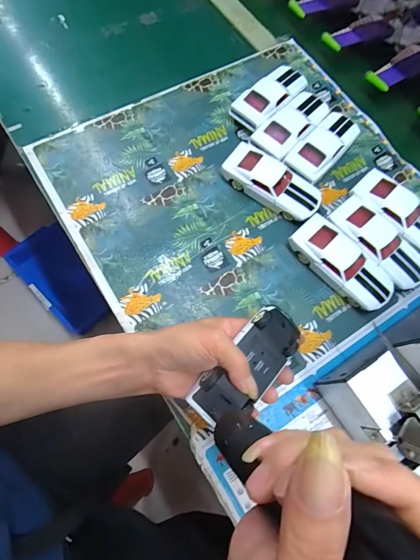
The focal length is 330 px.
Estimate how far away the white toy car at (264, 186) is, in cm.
41.9
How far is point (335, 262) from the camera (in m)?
0.37
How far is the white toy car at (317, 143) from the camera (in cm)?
44.8
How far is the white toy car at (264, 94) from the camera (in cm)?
46.5
